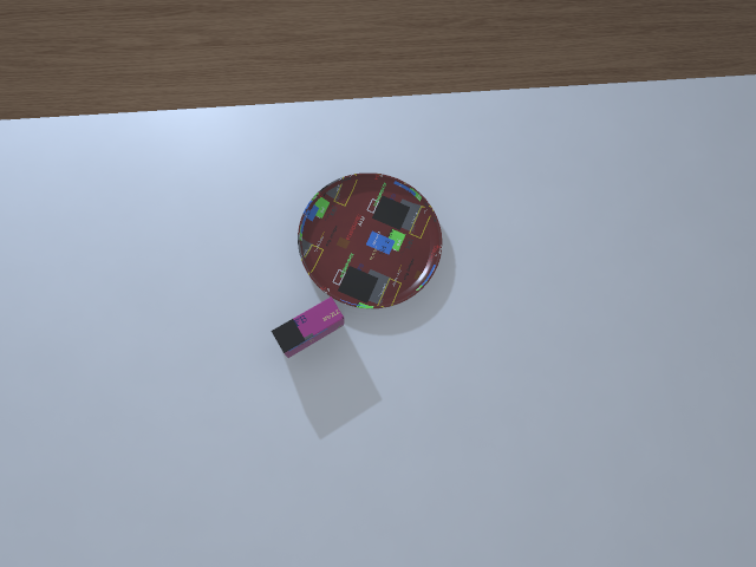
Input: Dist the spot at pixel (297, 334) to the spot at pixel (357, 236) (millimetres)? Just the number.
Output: 120
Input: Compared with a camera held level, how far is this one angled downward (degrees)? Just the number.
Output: 74
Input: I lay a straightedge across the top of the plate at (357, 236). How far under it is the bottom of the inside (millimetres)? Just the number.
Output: 10
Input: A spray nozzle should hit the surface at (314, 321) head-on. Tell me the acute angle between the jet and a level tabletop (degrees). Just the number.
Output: 90
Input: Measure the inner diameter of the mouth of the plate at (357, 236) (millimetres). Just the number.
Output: 136
